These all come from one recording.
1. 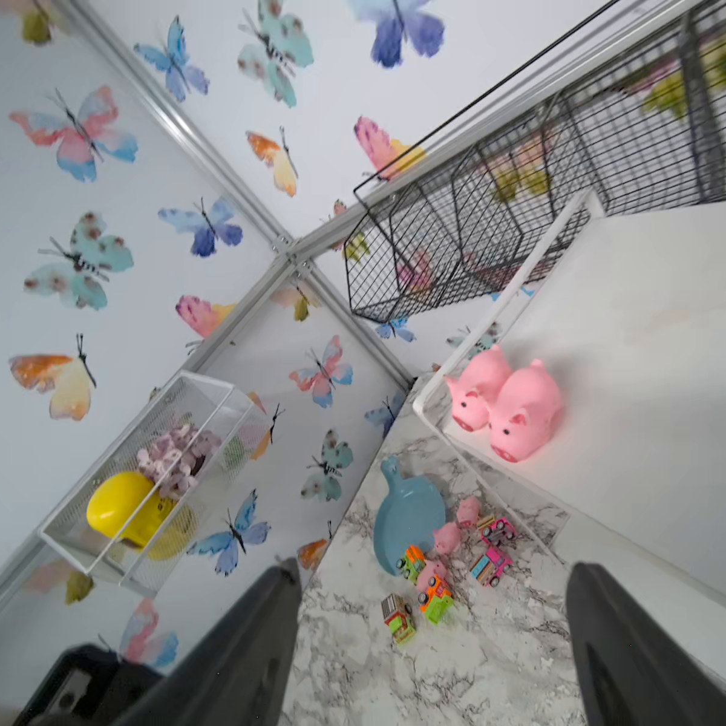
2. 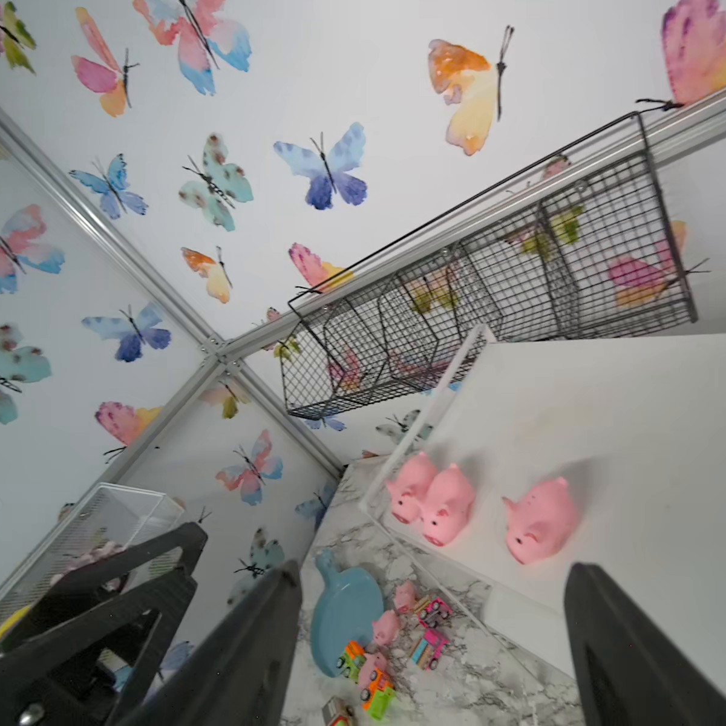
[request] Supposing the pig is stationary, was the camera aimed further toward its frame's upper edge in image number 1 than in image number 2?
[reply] No.
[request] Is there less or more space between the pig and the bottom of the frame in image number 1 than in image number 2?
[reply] More.
